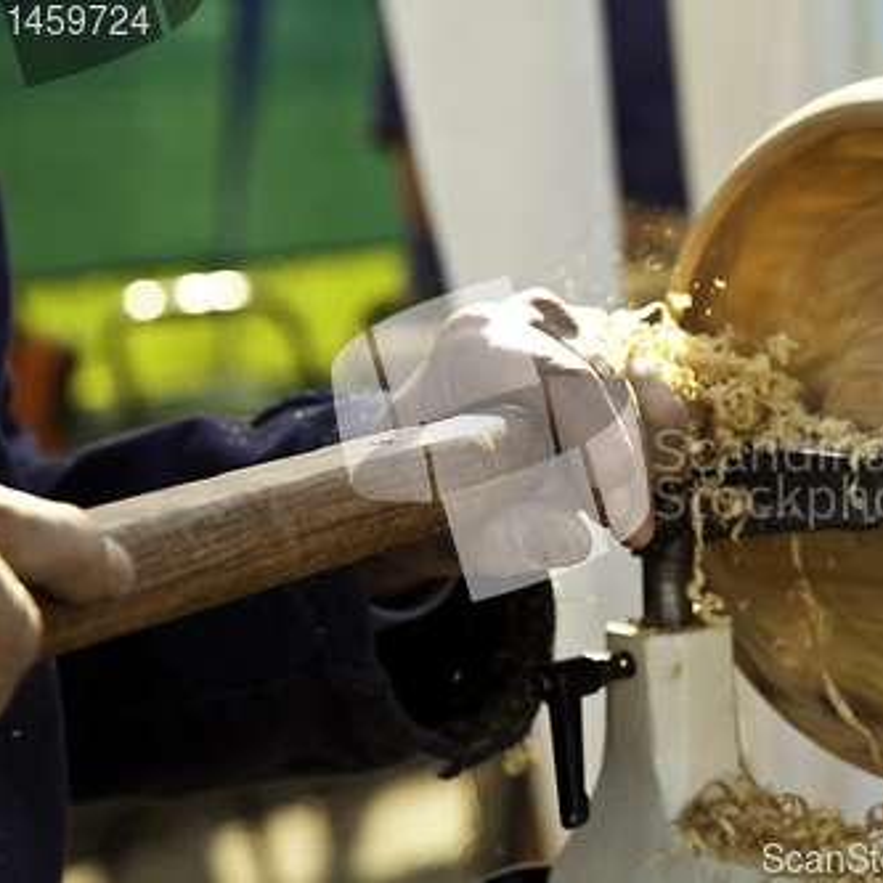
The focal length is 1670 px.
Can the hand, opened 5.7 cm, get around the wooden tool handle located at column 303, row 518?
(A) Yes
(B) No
A
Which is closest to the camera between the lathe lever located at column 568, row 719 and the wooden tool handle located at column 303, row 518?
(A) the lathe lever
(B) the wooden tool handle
B
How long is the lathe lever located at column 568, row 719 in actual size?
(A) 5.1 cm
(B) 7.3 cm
B
